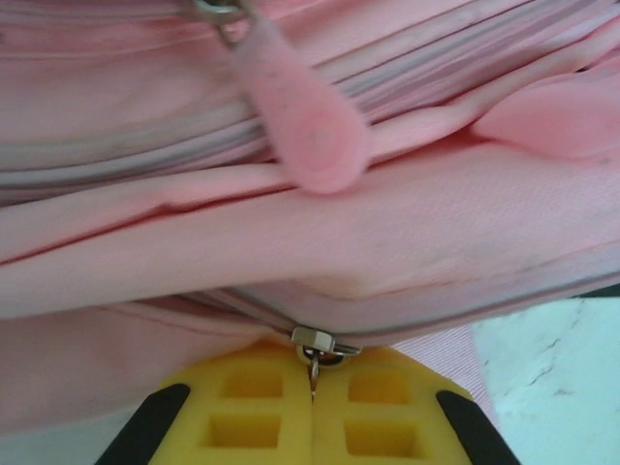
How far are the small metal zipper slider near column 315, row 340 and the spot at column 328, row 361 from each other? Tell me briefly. ~0.2 inches
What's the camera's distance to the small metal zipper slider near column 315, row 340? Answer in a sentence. The depth is 3.0 inches.
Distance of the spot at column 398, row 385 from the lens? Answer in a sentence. That's 2.8 inches.
